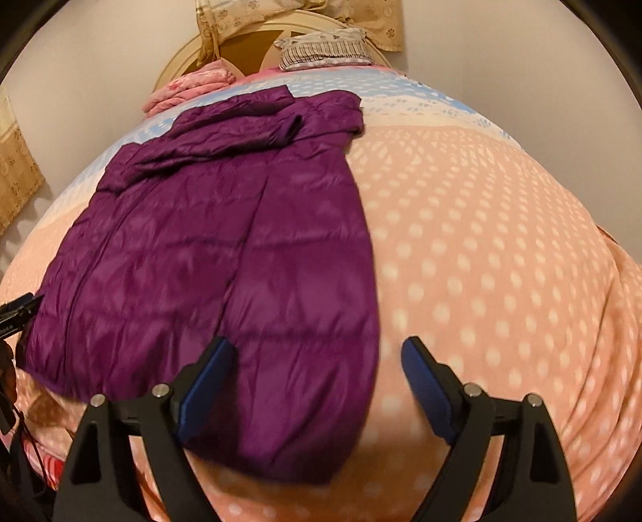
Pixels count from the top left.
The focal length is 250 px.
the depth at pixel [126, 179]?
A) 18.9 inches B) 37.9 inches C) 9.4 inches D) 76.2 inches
C
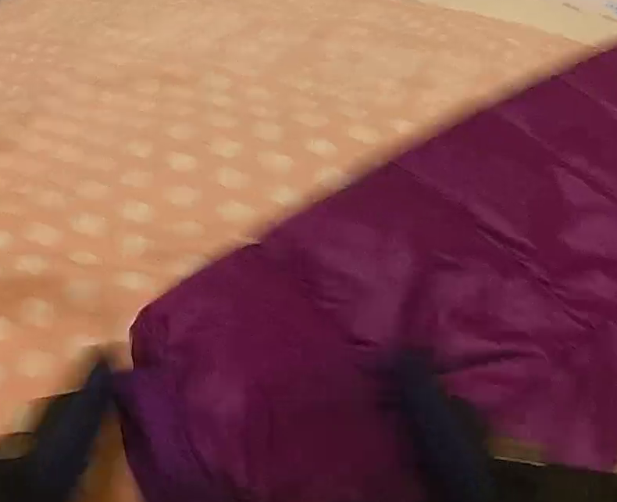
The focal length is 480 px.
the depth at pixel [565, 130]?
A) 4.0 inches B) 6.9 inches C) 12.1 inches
B
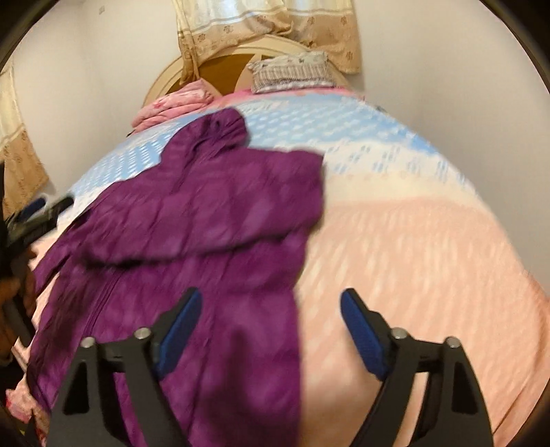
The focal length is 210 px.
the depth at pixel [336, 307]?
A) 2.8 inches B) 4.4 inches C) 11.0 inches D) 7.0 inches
D
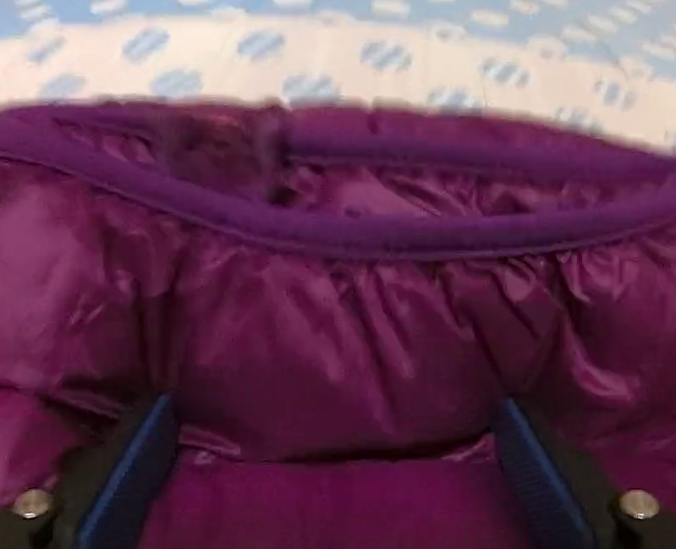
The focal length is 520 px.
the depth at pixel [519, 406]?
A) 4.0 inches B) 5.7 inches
A
